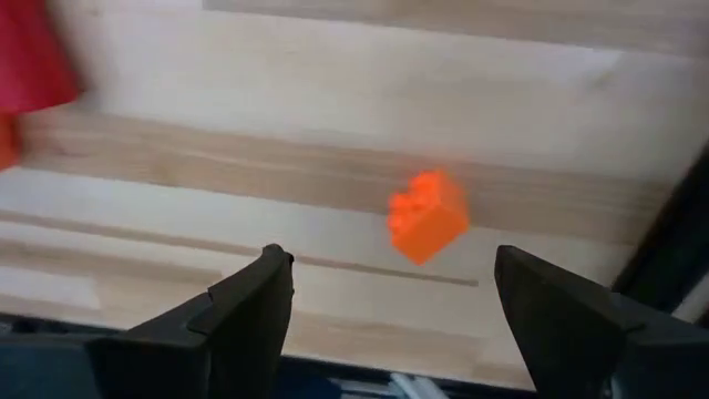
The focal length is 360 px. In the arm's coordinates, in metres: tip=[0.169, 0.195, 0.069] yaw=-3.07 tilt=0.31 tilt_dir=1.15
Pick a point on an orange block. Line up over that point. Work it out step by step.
Orange block: pixel (427, 221)
Spot straight below the gripper: (408, 149)
Gap right in the image: about 0.011 m
Gap up in the image: about -0.016 m
Image right, in the arm's axes = (cos(yaw), sin(yaw)) = (cos(-3.07), sin(-3.07)) = (-0.997, -0.072)
Image up, in the arm's axes = (-sin(yaw), cos(yaw)) = (0.072, -0.997)
Move = gap right * image right + gap up * image up = 0.011 * (-0.997, -0.072) + (-0.016) * (0.072, -0.997) = (-0.012, 0.015) m
Target = tip + move = (0.169, 0.195) + (-0.012, 0.015) = (0.157, 0.210) m
Length of the move = sqrt((-0.012)^2 + 0.015^2) = 0.019 m
Lined up already (within 0.02 m)? 0.019 < 0.02, so yes
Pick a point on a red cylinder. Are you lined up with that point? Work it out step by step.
Red cylinder: pixel (38, 79)
Spot straight below the gripper: (408, 149)
Gap right in the image: about -0.159 m
Gap up in the image: about 0.031 m
Image right, in the arm's axes = (cos(yaw), sin(yaw)) = (cos(-3.07), sin(-3.07)) = (-0.997, -0.072)
Image up, in the arm's axes = (-sin(yaw), cos(yaw)) = (0.072, -0.997)
Move = gap right * image right + gap up * image up = -0.159 * (-0.997, -0.072) + 0.031 * (0.072, -0.997) = (0.161, -0.019) m
Target = tip + move = (0.169, 0.195) + (0.161, -0.019) = (0.330, 0.176) m
Length of the move = sqrt(0.161^2 + (-0.019)^2) = 0.162 m
Lined up (within 0.02 m)? 0.162 >= 0.02, so no
